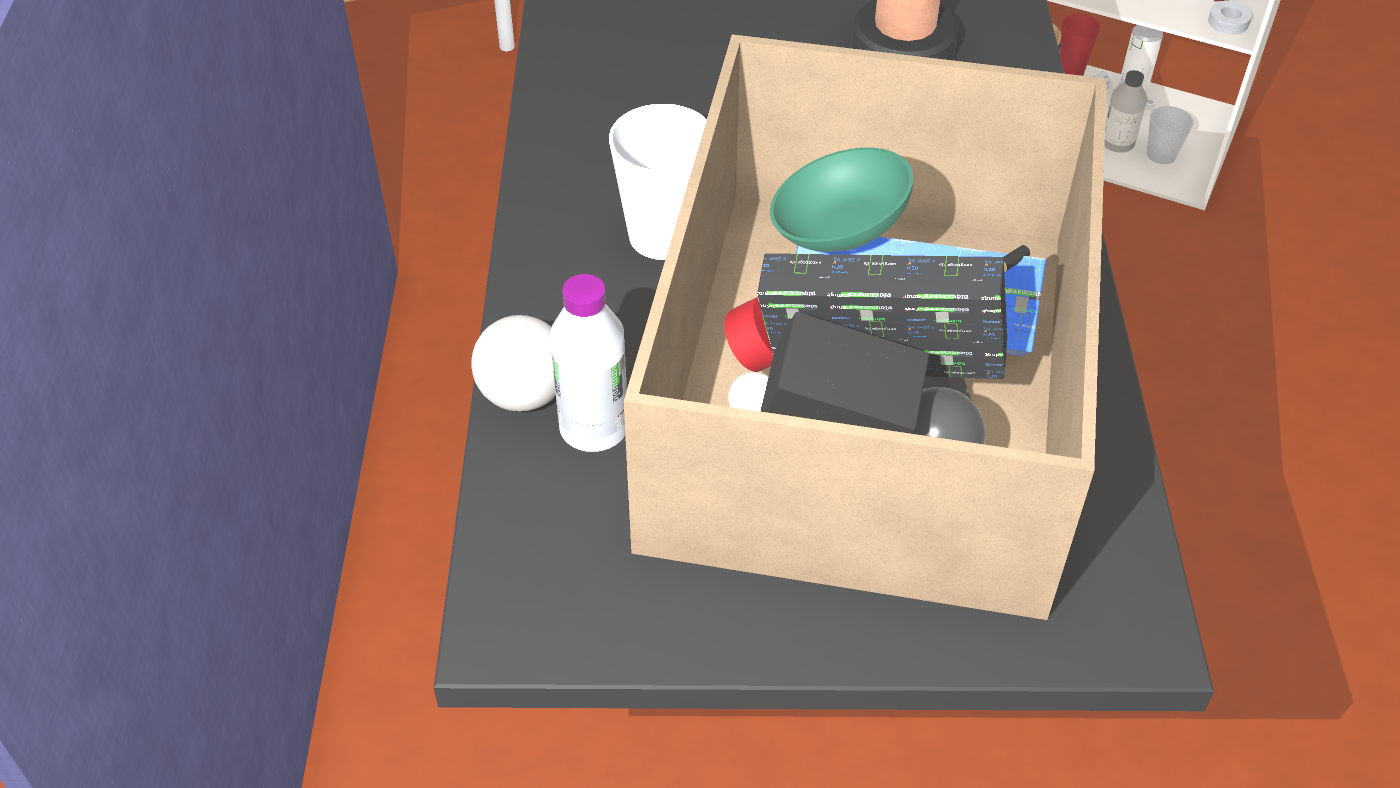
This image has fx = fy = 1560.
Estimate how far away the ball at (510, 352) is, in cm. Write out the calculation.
Physical size ≈ 7.1 cm
Opposite edges: (508, 316), (515, 410)
Apparent size = √((515 - 508)² + (410 - 316)²) = 94 px
Depth = focal length × physical size / apparent size = 1560 × 7.1 / 94 = 117.8 cm
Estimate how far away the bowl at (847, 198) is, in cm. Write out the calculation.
Physical size ≈ 11.2 cm
Opposite edges: (775, 227), (912, 172)
Apparent size = √((912 - 775)² + (227 - 172)²) = 148 px
Depth = focal length × physical size / apparent size = 1560 × 11.2 / 148 = 118.1 cm
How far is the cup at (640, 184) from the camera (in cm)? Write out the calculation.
Physical size ≈ 10.9 cm
Opposite edges: (627, 230), (664, 104)
Apparent size = √((664 - 627)² + (230 - 104)²) = 131 px
Depth = focal length × physical size / apparent size = 1560 × 10.9 / 131 = 129.8 cm
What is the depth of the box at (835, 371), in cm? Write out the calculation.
Physical size ≈ 10.3 cm
Opposite edges: (772, 360), (922, 388)
Apparent size = √((922 - 772)² + (388 - 360)²) = 153 px
Depth = focal length × physical size / apparent size = 1560 × 10.3 / 153 = 105.0 cm
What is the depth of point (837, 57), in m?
1.250
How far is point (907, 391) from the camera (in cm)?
105.5
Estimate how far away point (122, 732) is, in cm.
133.2
